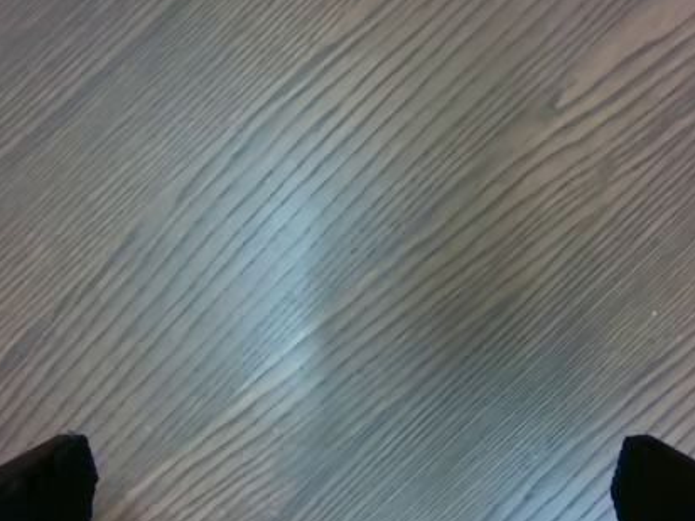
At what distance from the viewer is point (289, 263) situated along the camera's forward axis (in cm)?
34.3

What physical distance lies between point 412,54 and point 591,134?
4.75 inches

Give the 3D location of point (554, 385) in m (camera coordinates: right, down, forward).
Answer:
(0.129, 0.078, 0.341)

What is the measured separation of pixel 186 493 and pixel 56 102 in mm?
262

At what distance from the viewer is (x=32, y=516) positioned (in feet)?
0.26

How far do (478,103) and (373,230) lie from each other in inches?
3.99

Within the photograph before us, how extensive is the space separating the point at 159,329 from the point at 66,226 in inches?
3.47

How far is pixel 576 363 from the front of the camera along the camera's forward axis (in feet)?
1.12

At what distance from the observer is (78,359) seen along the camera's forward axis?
0.35 m

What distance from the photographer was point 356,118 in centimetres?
34.1

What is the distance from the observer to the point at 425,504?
34.4 cm

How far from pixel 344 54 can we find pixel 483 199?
0.12m

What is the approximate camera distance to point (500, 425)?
342 millimetres

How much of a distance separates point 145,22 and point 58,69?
0.06 metres

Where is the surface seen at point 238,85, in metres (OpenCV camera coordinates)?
(-0.068, -0.109, 0.342)

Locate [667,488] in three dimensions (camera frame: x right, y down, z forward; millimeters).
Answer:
(46, 33, 79)

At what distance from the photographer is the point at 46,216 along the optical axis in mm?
346

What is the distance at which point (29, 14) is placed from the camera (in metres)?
0.34
